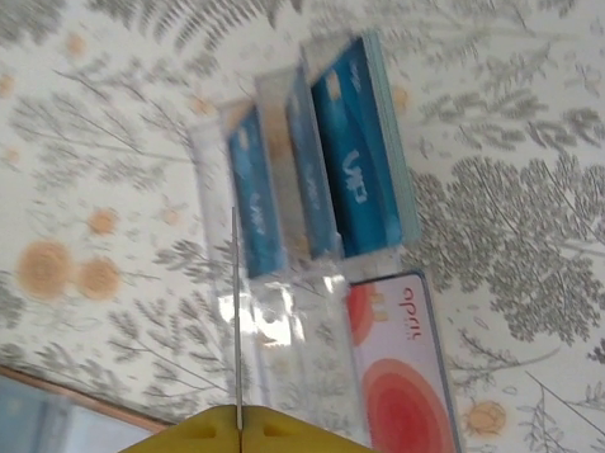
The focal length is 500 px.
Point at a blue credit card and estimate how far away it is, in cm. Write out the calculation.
Pixel: (264, 254)
Edges: (242, 120), (268, 272)
Span in pixels = √((268 − 242)² + (272 − 120)²) = 154 px
Actual span ≈ 8.2 cm
Distance from the camera = focal length × actual span / span in pixels = 500 × 8.2 / 154 = 26.6 cm
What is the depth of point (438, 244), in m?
0.289
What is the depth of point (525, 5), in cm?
29.3
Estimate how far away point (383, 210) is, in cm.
18.7
